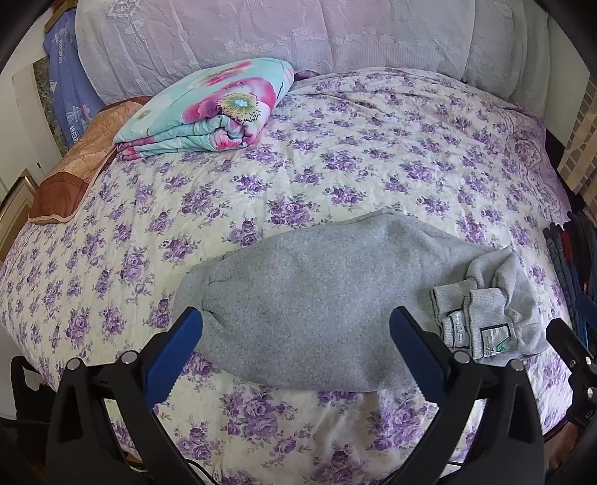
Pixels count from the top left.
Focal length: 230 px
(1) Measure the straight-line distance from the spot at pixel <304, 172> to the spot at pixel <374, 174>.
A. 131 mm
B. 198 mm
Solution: A.
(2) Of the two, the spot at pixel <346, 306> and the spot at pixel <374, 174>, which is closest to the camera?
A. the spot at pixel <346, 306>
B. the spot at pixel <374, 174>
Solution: A.
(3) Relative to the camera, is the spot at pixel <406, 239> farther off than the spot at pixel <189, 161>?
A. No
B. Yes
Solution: A.
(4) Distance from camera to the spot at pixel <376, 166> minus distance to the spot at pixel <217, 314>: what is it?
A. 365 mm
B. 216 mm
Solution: B.
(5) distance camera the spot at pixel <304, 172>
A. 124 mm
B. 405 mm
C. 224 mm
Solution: B.
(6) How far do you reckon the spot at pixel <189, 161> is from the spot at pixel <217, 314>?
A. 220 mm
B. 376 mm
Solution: B.
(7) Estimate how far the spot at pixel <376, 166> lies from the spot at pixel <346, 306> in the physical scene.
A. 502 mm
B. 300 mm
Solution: B.
